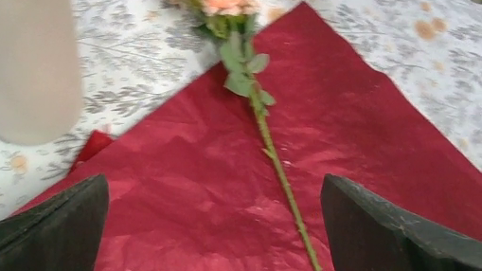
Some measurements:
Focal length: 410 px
Input: Where would you grab the vase at (10,21), its right or left side, to pull it out toward the nearest side edge of the image?
Output: left
Input: After a pan to centre the vase at (10,21) that goes twice as far as needed, on which side of centre does the vase at (10,21) end up, left or right?
Output: right
Input: Would the thin stem at (258,108) take up less of the picture if it were relocated to the vase at (10,21)'s position?
Output: no
Input: If the gripper traveled in a straight line from the camera to each object, which trip would be longer, the vase at (10,21) or the thin stem at (258,108)?
Output: the thin stem
